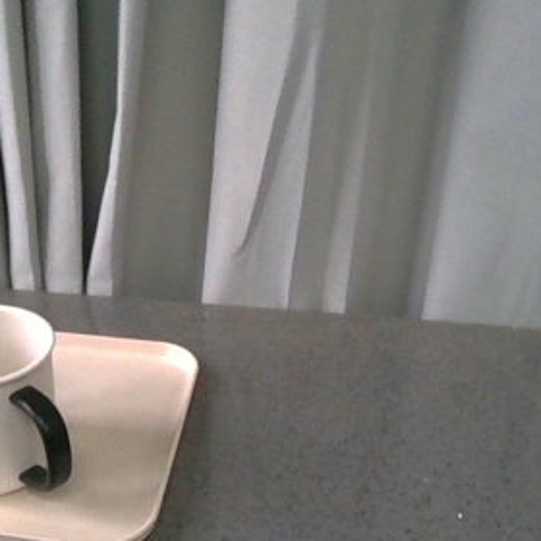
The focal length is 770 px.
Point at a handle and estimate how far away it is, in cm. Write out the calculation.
Pixel: (41, 478)
Edge pixels: (36, 389), (48, 489)
Span in the image = sqrt((48 - 36)^2 + (489 - 389)^2) = 101 px
Real span ≈ 5.8 cm
Distance = focal length * real span / span in the image = 770 * 5.8 / 101 = 44.2 cm
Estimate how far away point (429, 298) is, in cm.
65.6
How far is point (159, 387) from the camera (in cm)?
57.0
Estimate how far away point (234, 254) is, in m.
0.651
